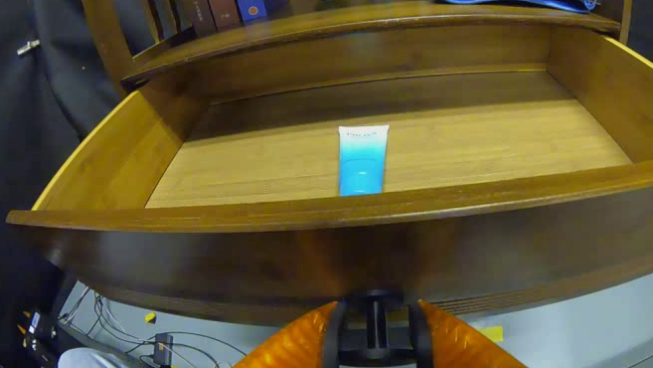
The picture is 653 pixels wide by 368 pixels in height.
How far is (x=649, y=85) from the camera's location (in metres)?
0.149

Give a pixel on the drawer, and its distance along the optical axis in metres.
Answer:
(395,240), 0.103 metres

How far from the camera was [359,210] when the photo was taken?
101 mm

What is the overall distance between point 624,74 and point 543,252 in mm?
239

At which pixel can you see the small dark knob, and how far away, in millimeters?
[376, 330], 112 millimeters

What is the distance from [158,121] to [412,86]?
0.303 meters

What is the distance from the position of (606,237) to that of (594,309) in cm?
98.7

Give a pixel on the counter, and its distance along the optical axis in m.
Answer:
(354, 17), 0.260 m

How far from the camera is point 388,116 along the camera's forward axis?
32.3cm

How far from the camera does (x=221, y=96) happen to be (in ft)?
1.408

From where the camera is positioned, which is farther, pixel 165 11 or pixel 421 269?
pixel 165 11

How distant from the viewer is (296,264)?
0.383 feet

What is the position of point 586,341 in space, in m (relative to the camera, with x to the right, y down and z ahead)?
(0.722, 0.550, 0.604)

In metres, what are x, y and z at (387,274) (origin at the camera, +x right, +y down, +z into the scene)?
(0.022, 0.039, 0.116)

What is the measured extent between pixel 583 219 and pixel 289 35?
258 millimetres

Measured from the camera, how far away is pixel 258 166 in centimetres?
31.0

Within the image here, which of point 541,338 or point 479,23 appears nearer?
point 479,23

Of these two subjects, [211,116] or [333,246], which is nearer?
[333,246]

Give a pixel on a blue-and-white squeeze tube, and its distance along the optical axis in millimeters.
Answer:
(364, 158), 274 millimeters

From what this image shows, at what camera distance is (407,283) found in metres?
0.121

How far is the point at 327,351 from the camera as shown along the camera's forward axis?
9.3cm
